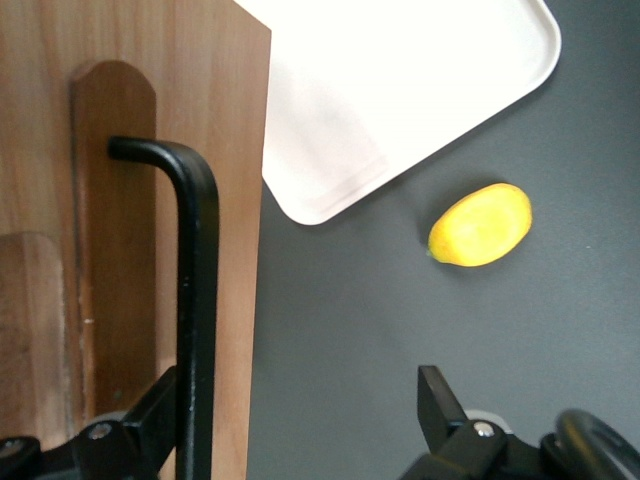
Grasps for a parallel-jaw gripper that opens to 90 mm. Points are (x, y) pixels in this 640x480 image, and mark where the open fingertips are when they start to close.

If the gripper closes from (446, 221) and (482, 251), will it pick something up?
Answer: No

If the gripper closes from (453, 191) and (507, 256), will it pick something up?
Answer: Yes

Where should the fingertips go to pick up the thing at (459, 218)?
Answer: [[449, 190], [504, 260]]

